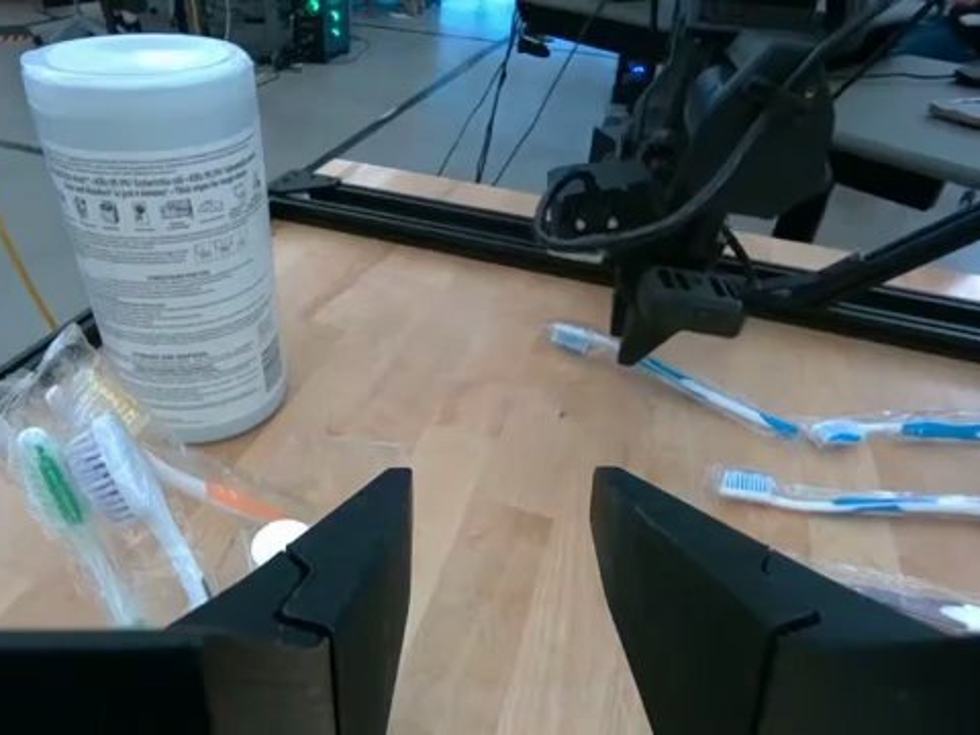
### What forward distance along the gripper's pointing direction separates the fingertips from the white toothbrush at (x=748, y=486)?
About 24.7 cm.

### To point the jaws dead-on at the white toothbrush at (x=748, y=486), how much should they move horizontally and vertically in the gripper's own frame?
Right 17.2 cm, down 14.0 cm.

